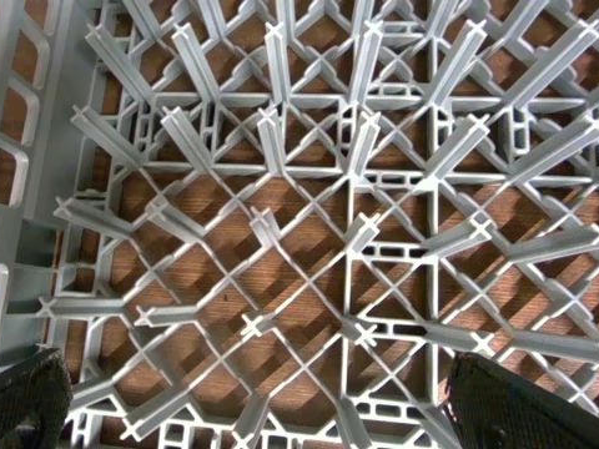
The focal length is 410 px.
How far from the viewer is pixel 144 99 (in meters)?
0.295

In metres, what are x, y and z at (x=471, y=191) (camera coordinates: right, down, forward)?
(0.118, -0.023, 0.292)

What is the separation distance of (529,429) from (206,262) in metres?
0.241

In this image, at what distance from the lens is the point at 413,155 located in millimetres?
286

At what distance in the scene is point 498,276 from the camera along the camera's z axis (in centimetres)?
26.6

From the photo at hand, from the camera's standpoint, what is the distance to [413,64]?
308 millimetres

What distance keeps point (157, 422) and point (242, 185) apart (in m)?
0.164

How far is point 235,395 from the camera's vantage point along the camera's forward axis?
0.270m

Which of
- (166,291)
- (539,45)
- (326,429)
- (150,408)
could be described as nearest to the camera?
(150,408)

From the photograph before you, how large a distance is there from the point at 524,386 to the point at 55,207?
285 millimetres

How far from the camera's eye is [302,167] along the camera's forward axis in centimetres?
28.3

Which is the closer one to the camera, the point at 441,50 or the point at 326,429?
the point at 326,429

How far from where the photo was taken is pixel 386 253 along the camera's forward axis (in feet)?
0.909

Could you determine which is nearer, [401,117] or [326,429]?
[326,429]

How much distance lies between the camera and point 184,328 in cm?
28.0

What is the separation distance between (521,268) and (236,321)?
193 mm

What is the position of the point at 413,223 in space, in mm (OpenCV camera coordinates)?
(77, 0, 286)

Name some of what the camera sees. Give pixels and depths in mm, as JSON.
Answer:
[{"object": "grey dishwasher rack", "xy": [301, 225], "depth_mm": 293}]
